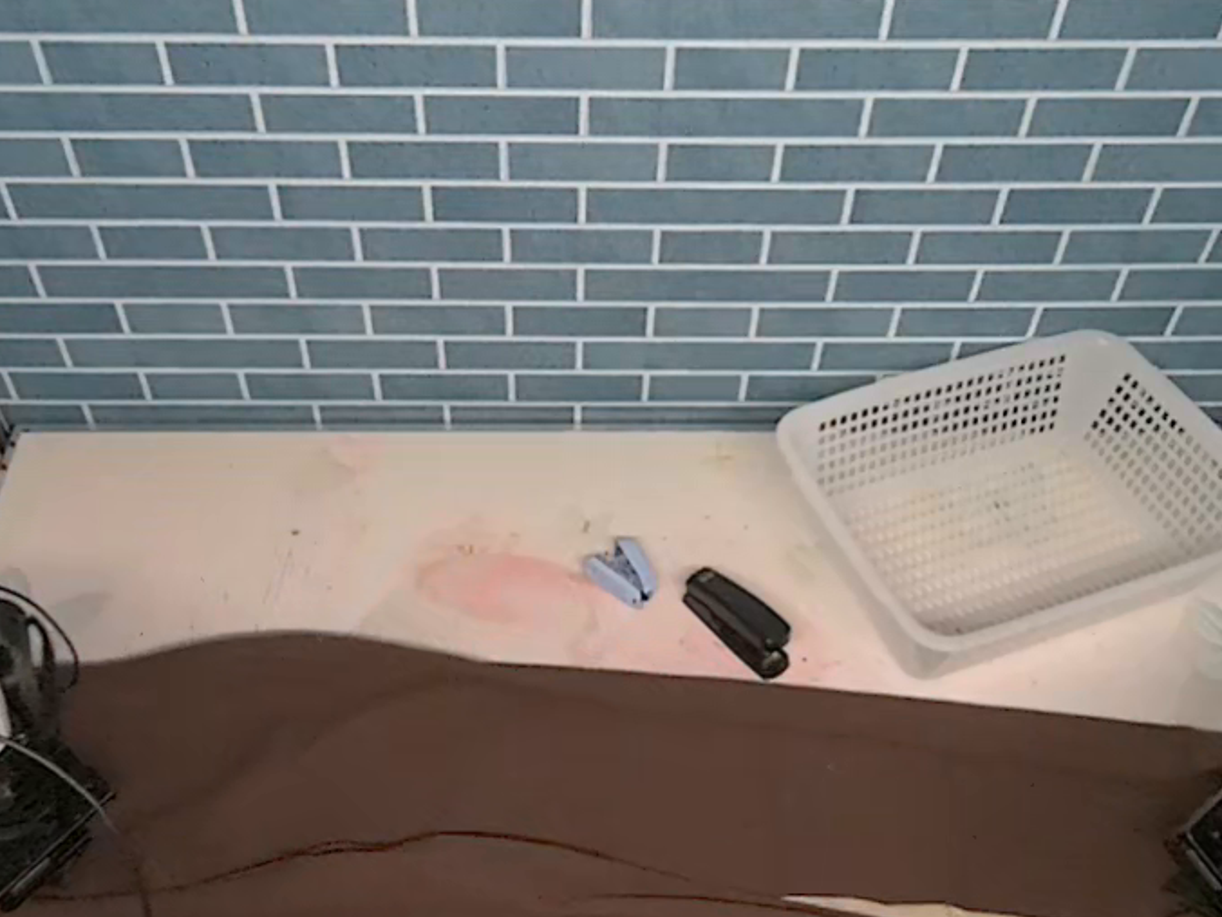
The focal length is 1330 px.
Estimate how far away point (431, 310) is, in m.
1.164
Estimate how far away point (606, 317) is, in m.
1.171
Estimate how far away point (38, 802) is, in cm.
82.4
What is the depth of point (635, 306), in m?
1.161
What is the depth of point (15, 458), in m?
1.227
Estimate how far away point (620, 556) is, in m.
1.123
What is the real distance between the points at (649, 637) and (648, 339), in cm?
27.6
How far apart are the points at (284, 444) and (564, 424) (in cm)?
26.3
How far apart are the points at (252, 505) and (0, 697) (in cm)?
46.0
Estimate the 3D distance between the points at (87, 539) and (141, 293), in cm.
21.8
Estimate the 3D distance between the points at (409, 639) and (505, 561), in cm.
10.9
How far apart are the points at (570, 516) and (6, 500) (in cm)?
50.4
